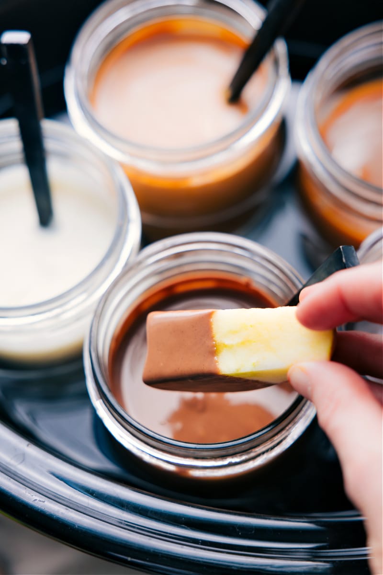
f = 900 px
Operator: Quick one: depth of the glass jar at pixel (146, 291)? Reply in plain English.
Robot: Roughly 32.7 cm.
Operator: does the jar filled with chocolate sauce at pixel (179, 413) exceed 70 cm in distance from the camera
Robot: No.
Operator: What distance is the clear glass jar rim at pixel (123, 287) from the camera at? Reply in plain English.
Robot: Estimated at 31.6 cm.
Operator: Camera-to-pixel (317, 146) range? Reply in plain English.
Robot: Estimated at 33.1 cm.
Operator: Quick one: depth of pixel (356, 470)? Reply in plain English.
Robot: Estimated at 24.1 cm.
Operator: Camera distance of pixel (283, 229)? Reply in plain English.
Robot: It's 36.1 cm away.
Operator: How far does pixel (183, 252) lie from the point of view of this shot? Reply in plain English.
Robot: Estimated at 32.4 cm.
Operator: If you stretched a string from the glass jar at pixel (146, 291) straight to the jar filled with chocolate sauce at pixel (179, 413), how long would it be? Reply in plain English.
Robot: roughly 4.8 cm
